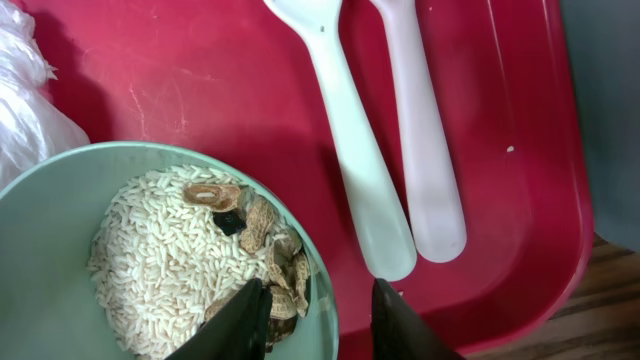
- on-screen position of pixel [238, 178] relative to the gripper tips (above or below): above
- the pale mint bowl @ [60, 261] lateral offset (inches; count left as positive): 4.0
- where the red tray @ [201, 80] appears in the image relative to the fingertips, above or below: above
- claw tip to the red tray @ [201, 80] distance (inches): 3.8
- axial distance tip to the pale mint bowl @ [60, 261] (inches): 1.1
